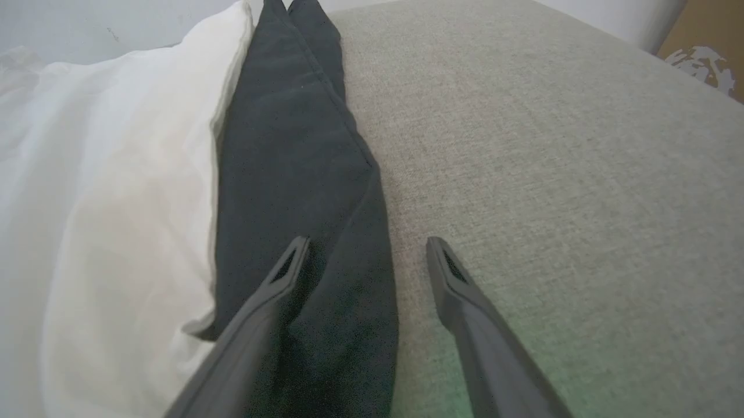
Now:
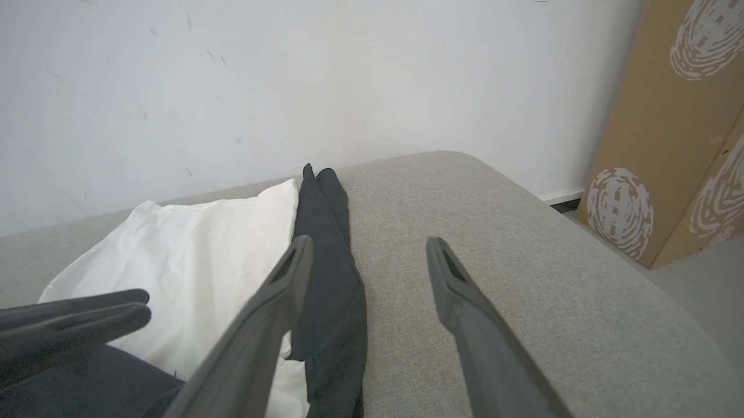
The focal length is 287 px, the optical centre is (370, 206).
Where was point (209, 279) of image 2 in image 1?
[75, 164]
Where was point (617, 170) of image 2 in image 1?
[696, 51]
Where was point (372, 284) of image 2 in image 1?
[393, 170]
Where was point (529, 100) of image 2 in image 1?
out of view
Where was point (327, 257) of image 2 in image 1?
[299, 116]
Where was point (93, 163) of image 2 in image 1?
out of view
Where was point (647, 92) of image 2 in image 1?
out of view
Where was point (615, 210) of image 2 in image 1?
hidden
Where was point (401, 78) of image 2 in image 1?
out of view
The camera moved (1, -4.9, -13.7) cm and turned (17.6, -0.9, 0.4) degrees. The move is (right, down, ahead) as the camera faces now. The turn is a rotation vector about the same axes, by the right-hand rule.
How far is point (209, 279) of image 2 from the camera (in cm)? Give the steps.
Match in image 1: (75, 164)
Lens distortion: too large to triangulate
Depth by eye ≈ 27.8 cm
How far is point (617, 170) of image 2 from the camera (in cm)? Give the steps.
Match in image 1: (696, 51)
Lens distortion: too large to triangulate
Depth by eye ≈ 69.5 cm
